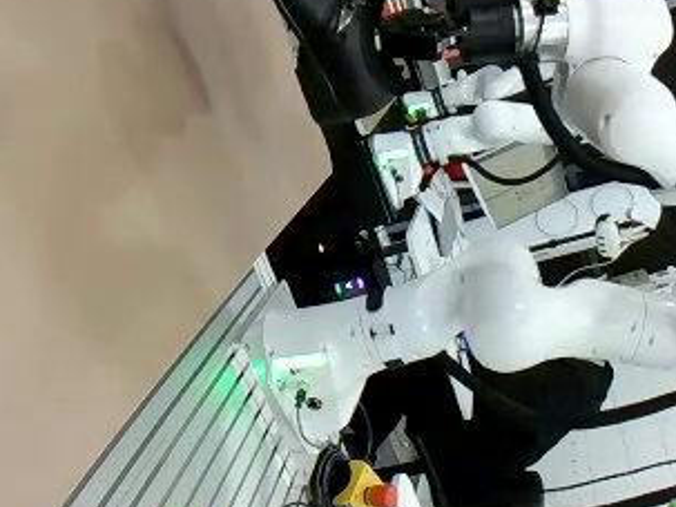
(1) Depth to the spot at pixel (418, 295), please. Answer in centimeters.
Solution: approx. 108.1cm
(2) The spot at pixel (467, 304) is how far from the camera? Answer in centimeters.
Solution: approx. 103.7cm
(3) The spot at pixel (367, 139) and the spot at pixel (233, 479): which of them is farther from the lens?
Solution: the spot at pixel (367, 139)
